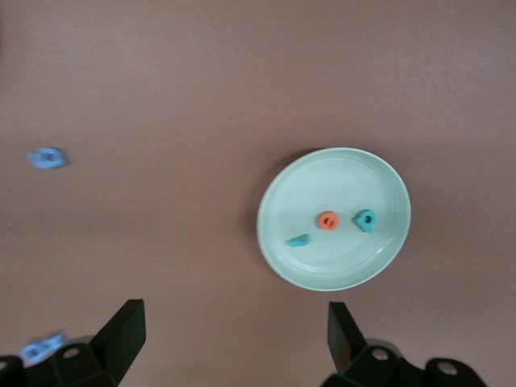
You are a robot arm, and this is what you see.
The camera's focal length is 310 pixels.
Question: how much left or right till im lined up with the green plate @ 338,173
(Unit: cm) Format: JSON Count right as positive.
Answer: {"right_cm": 11}

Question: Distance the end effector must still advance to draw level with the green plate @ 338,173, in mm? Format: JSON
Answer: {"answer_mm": 242}

